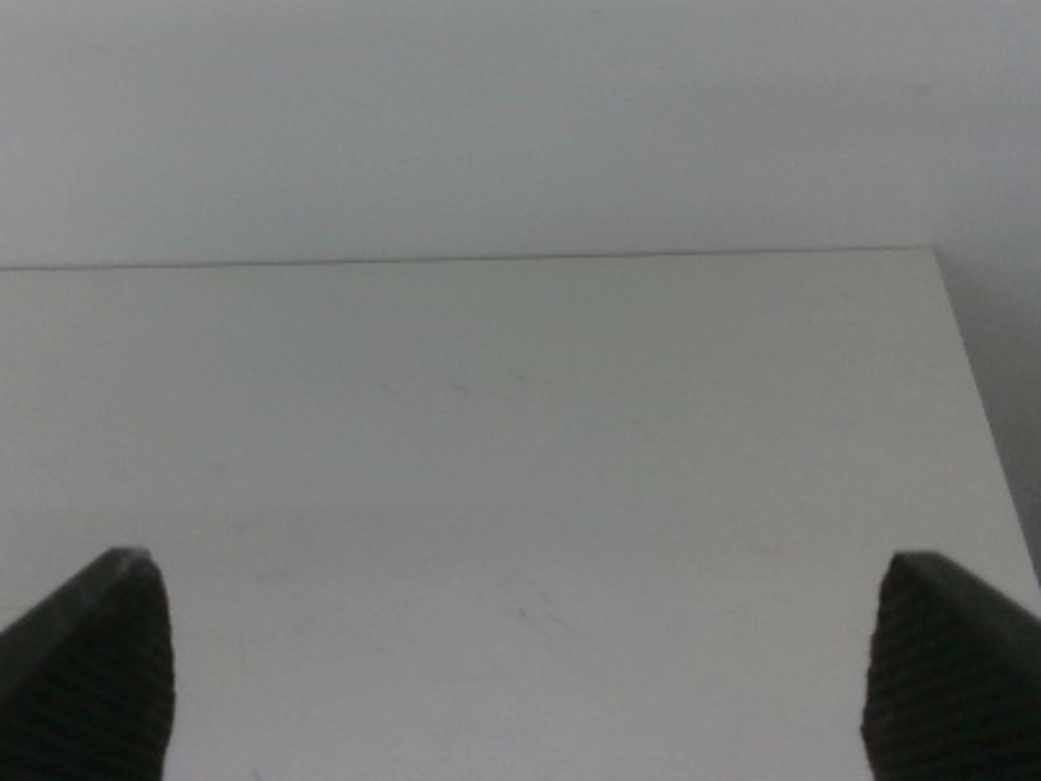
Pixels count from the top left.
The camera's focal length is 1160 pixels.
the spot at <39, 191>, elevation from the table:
5.3 cm
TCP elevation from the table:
37.7 cm
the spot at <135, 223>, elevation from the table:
2.9 cm
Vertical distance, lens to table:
48.9 cm
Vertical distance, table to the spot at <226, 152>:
7.8 cm
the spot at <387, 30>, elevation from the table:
15.1 cm
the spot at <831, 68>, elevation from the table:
12.0 cm
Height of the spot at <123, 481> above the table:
0.0 cm
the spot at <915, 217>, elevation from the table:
2.2 cm
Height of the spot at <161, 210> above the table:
3.8 cm
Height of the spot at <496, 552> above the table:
0.0 cm
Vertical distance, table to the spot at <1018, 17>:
14.5 cm
